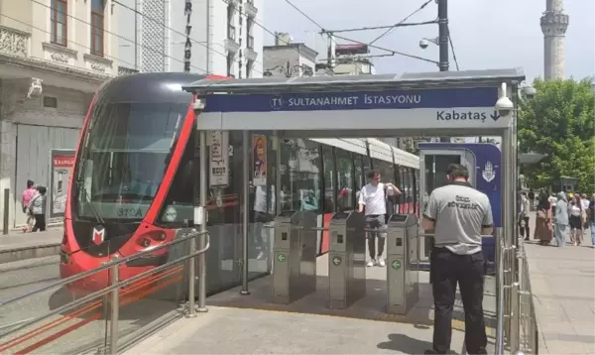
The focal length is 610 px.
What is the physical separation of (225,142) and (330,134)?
205 cm

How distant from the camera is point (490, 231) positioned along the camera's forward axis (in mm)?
5570

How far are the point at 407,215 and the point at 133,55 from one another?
32.7m

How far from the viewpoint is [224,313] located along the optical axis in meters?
7.18

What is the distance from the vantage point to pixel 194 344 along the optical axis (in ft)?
19.7

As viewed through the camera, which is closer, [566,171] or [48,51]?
[48,51]

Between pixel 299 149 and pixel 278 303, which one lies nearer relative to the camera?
pixel 278 303

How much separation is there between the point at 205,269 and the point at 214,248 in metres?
0.56

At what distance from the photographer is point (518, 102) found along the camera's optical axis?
22.4 feet

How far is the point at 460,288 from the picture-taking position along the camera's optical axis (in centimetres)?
549

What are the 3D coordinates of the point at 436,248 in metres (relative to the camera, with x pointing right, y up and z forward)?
(1.27, -0.64, 5.53)

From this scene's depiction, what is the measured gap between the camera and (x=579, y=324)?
24.9ft

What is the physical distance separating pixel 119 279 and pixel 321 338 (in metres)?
2.11

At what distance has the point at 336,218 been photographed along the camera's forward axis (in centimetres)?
748

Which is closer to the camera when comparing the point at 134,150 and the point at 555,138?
the point at 134,150

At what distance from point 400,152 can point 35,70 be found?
12351 mm

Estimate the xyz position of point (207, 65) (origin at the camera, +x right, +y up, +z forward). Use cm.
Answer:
(-564, 702, 3825)

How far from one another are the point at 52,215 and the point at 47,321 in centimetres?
1509

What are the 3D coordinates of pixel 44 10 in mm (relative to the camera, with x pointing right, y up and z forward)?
(-8143, 5371, 19547)

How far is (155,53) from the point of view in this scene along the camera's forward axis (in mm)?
37344

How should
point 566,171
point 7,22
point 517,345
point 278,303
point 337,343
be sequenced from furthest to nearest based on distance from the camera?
point 566,171 > point 7,22 > point 278,303 > point 337,343 > point 517,345

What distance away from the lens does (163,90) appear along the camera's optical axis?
25.8 feet

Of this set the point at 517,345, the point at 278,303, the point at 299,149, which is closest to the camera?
the point at 517,345
